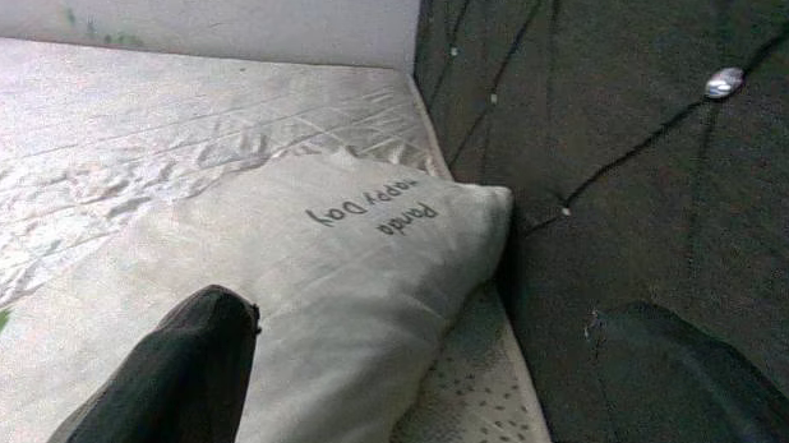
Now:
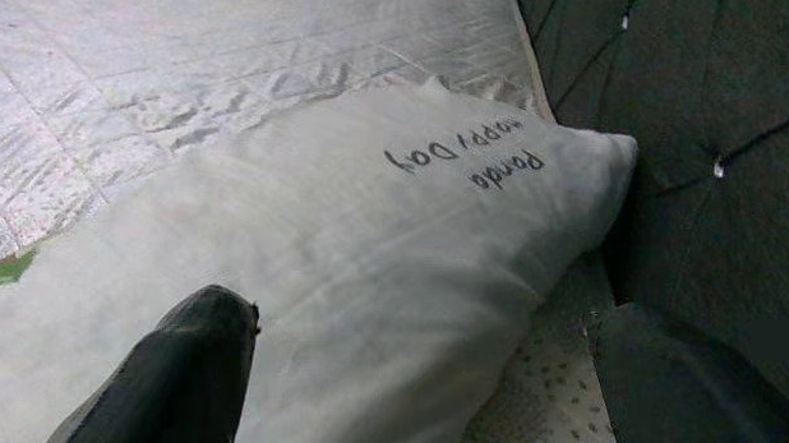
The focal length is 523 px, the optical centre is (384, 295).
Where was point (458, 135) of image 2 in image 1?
[366, 194]
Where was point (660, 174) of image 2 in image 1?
[529, 215]
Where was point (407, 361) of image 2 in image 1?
[339, 372]
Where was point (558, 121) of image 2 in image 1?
[453, 177]
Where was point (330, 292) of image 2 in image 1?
[272, 323]
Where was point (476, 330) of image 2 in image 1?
[393, 346]
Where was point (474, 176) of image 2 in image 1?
[381, 226]
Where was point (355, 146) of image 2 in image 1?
[282, 207]
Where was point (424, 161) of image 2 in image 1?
[339, 216]
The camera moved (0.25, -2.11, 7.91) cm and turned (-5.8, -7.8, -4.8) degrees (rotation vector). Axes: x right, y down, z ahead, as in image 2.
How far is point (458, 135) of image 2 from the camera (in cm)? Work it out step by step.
Same point in image 1: (366, 194)
Lens distortion: small
With the camera's turn undone = (366, 194) rotated by (5.8, 7.8, 4.8) degrees = (449, 139)
Disparity in x = 449 − 458 = -9 px, too small to triangulate
Depth ≈ 41.1 cm
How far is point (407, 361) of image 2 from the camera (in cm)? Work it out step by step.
Same point in image 1: (339, 372)
Lens distortion: small
With the camera's turn undone = (339, 372) rotated by (5.8, 7.8, 4.8) degrees = (406, 317)
Disparity in y = 317 − 361 = -44 px
Pixels from centre = 317 − 295 = 22 px
Depth = (focal length × move down − pixels from centre × move ahead) ÷ disparity = (523 × (-2.11) − 22 × 7.91) ÷ (-44) = (-1103.53 − 174.02) ÷ (-44) = -1277.55 ÷ (-44) = 29.0 cm
